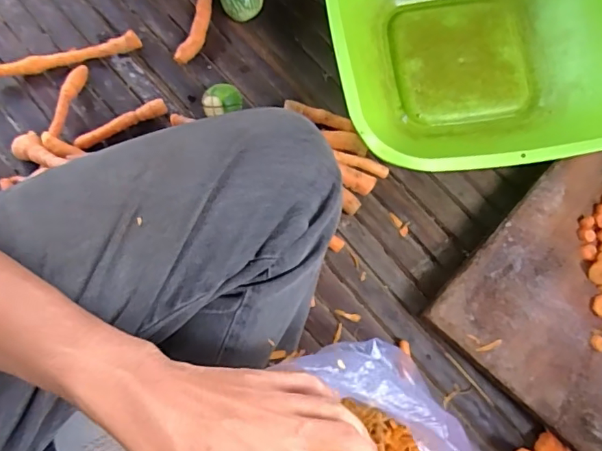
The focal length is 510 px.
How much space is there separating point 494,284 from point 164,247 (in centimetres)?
30.2

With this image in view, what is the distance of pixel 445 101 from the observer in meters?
0.539

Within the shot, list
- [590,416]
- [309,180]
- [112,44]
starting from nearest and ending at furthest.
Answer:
1. [309,180]
2. [590,416]
3. [112,44]

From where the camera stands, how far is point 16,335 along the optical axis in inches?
10.83

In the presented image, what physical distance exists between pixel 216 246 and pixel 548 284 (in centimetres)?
31.7

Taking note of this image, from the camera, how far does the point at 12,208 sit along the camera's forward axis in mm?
361

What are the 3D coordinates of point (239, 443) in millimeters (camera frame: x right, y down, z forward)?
(-34, 118, 275)

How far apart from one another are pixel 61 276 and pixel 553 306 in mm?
419

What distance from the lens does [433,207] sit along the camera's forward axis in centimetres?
52.6

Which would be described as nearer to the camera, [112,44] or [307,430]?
[307,430]

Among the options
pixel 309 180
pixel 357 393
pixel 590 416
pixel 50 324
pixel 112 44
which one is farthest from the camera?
pixel 112 44

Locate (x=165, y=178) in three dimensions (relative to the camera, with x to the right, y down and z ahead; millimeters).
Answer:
(-96, -33, 356)

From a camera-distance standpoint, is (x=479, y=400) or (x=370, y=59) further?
(x=370, y=59)

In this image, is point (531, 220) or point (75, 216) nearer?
point (75, 216)

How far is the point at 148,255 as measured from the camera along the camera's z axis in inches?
13.63

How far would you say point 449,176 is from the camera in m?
0.524

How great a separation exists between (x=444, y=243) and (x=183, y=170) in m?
0.283

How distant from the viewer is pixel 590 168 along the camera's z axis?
0.505m

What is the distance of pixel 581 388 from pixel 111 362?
40.8 cm

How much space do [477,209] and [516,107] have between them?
118mm

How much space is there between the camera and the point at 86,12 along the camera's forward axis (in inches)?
22.14

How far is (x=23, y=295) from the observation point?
29.3 centimetres

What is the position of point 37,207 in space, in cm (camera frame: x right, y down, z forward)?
(-18.7, -1.3, 35.5)
